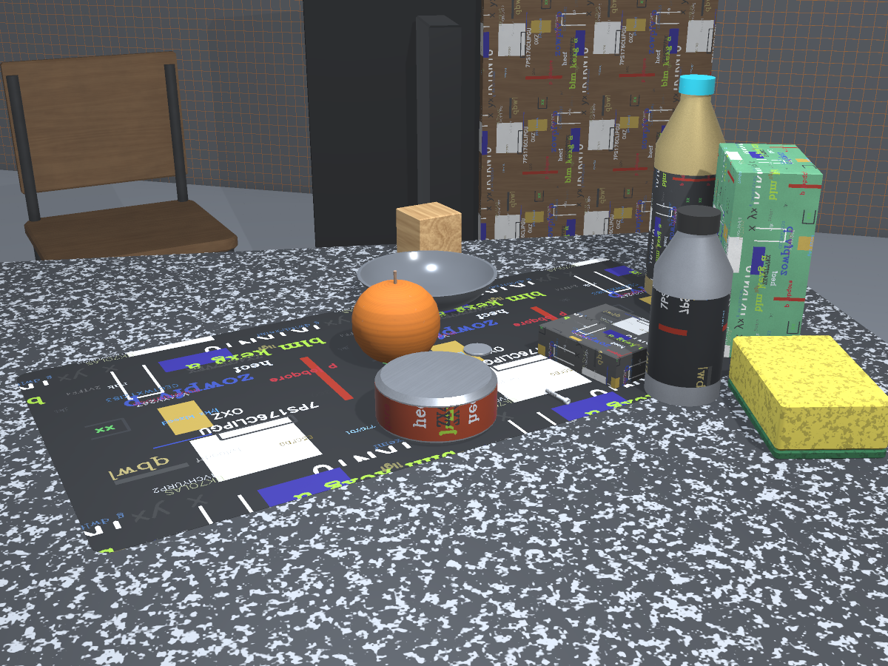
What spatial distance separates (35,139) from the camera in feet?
8.303

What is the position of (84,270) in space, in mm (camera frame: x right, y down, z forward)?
(-356, -62, 1013)

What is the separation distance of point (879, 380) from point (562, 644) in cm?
40.6

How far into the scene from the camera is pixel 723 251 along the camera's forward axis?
2.338 feet

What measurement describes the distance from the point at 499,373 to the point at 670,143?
0.268m

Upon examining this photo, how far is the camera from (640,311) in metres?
0.911

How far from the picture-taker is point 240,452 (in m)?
0.676

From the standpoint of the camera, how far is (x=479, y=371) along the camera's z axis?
709 millimetres

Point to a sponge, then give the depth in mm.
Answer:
(808, 398), 659 mm

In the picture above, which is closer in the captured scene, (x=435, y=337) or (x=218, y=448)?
(x=218, y=448)

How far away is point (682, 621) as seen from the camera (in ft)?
1.696

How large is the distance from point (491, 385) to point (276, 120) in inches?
158.05

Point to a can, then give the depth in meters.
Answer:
(436, 397), 0.672 meters

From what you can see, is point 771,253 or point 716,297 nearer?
point 716,297

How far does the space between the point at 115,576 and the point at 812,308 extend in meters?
0.643

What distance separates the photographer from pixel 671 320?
718 mm

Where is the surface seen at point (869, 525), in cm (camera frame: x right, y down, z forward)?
(24.8, 11.2, 59.6)

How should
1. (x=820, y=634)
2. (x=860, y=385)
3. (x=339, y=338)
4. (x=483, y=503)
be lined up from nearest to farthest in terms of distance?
1. (x=820, y=634)
2. (x=483, y=503)
3. (x=860, y=385)
4. (x=339, y=338)

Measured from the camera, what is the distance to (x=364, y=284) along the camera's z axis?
0.893 m
